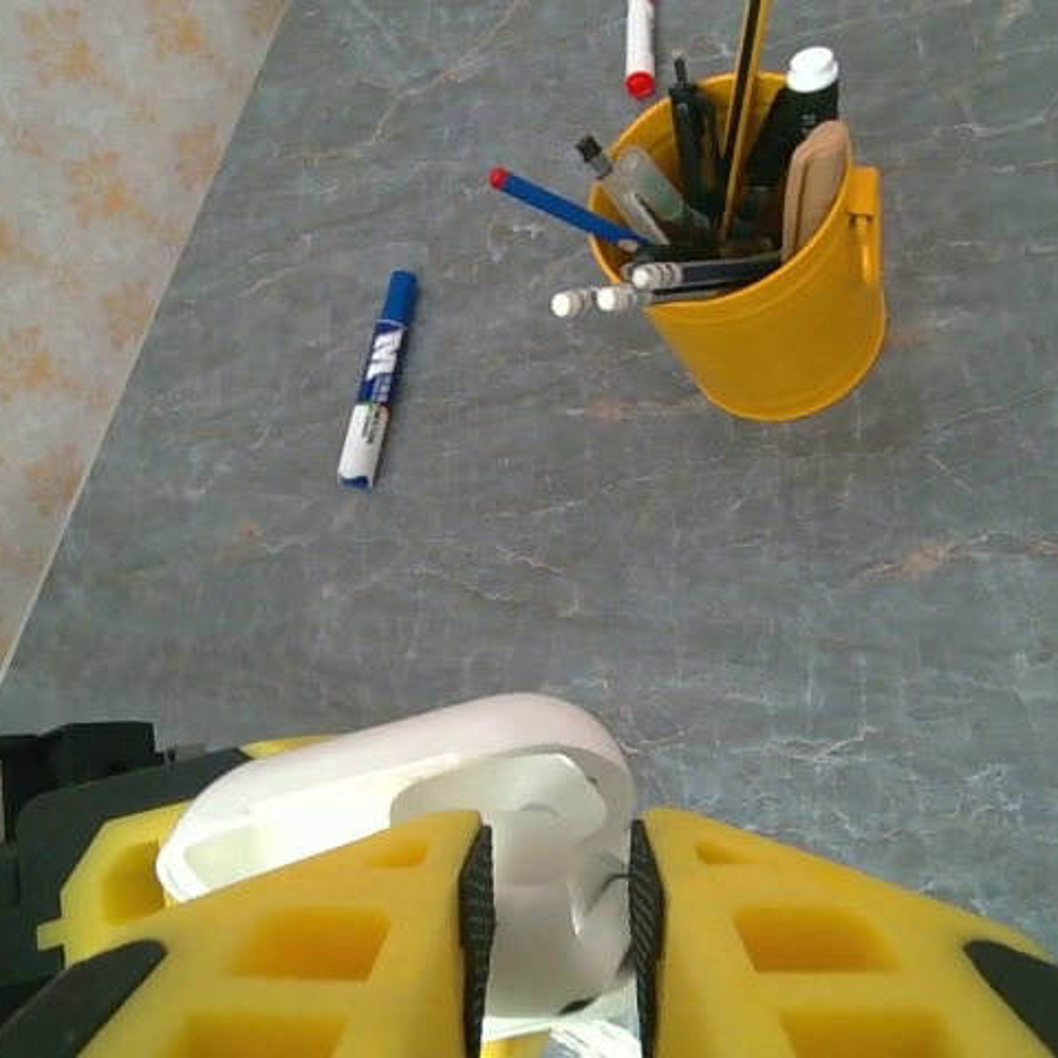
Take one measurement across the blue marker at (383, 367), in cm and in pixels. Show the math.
Real size: about 13.0 cm
Edge pixels: (352, 486), (408, 273)
Apparent size = sqrt((408 - 352)^2 + (486 - 273)^2) = 220 px
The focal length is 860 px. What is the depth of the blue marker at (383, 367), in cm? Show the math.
Distance from the camera = focal length * real size / apparent size = 860 * 13.0 / 220 = 50.8 cm
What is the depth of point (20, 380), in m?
0.63
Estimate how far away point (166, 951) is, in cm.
6.2
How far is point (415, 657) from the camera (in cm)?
44.6
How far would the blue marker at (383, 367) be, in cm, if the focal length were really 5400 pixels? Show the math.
Distance from the camera = focal length * real size / apparent size = 5400 * 13.0 / 220 = 319.1 cm
